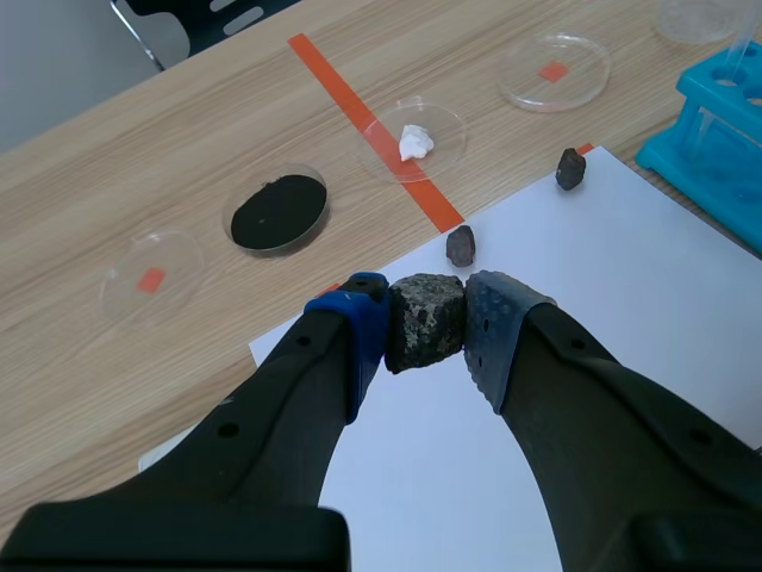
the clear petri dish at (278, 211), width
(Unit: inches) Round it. 3 in
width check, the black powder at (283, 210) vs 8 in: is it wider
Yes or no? no
